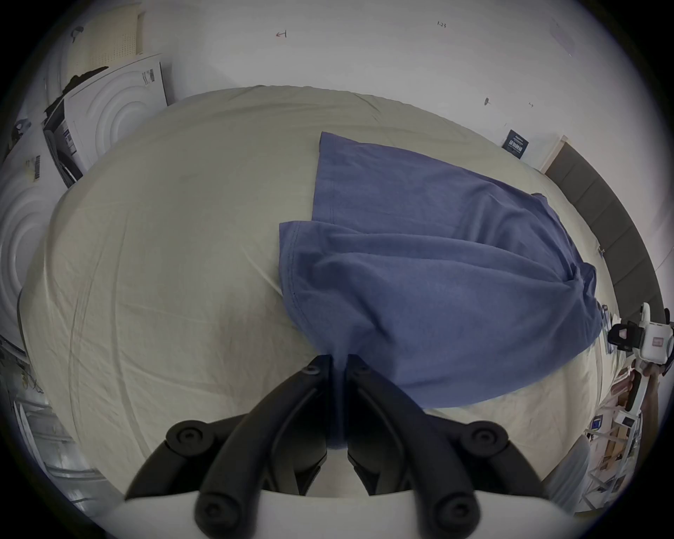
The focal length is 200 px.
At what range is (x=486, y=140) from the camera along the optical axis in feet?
1.835

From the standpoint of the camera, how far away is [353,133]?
11.17 inches

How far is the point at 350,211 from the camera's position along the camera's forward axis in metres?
0.184

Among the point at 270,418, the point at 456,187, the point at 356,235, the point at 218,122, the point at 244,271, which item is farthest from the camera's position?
the point at 218,122

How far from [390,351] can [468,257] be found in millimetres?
131

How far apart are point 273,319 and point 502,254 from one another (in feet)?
0.815

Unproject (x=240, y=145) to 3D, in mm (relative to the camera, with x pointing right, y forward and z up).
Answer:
(-141, 232, 182)

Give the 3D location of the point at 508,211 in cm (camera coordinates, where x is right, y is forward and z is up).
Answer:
(27.4, 23.4, 9.4)

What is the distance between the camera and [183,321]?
0.376ft

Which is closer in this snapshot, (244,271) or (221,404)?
(221,404)

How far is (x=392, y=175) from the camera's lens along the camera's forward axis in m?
0.226

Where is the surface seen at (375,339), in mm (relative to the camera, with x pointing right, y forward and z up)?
(26, 128, -47)

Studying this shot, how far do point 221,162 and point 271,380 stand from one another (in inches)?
10.11

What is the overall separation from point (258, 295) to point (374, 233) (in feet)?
0.347

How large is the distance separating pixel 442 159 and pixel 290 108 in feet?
1.107

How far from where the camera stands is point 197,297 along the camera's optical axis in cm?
12.5

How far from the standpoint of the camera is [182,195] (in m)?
0.173

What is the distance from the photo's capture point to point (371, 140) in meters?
0.278

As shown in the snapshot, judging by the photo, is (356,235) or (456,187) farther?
(456,187)

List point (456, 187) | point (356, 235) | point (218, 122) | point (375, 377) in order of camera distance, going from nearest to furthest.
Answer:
1. point (375, 377)
2. point (356, 235)
3. point (456, 187)
4. point (218, 122)

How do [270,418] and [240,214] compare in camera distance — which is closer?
[270,418]

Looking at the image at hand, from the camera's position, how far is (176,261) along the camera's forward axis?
135 mm

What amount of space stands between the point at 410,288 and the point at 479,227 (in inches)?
6.26
